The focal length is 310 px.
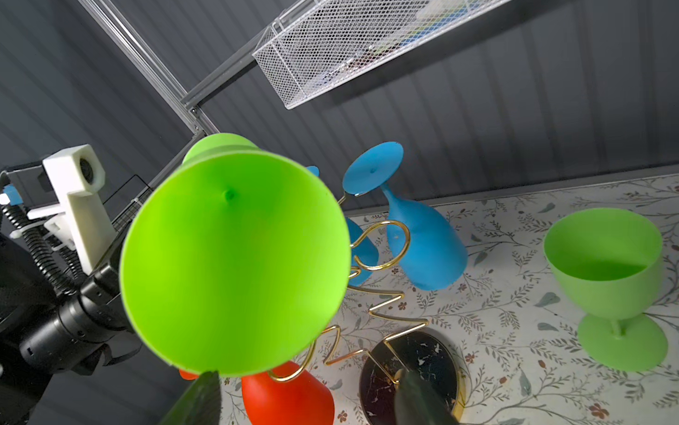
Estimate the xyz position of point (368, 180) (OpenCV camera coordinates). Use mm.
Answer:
(29, -32, 339)

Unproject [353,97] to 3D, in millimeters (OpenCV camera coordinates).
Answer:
(25, -221, 651)

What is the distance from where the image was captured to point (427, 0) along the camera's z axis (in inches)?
16.40

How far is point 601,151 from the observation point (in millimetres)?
553

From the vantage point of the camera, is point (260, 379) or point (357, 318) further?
point (357, 318)

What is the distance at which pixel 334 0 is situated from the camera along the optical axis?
0.47 metres

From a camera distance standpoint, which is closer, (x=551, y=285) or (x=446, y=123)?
(x=551, y=285)

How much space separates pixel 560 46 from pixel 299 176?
0.52m

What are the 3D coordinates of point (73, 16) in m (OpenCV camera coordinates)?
(-0.630, -0.432, 0.680)

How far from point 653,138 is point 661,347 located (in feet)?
0.98

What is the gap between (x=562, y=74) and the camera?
49.3 centimetres

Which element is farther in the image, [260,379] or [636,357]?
[636,357]

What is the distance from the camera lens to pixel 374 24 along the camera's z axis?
46.5 cm

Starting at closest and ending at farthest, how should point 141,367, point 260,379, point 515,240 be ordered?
point 260,379 < point 515,240 < point 141,367

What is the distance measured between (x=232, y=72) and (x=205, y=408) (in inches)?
29.07

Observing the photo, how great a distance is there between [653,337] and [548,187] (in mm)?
272

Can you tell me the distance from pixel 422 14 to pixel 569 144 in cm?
33.7

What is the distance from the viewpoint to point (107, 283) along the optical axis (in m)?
0.20

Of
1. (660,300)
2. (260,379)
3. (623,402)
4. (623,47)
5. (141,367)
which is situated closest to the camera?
(260,379)

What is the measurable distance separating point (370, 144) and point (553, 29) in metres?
0.36

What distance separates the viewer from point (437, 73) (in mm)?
555

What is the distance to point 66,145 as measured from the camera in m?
0.65

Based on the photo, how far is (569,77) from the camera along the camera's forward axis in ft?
1.62
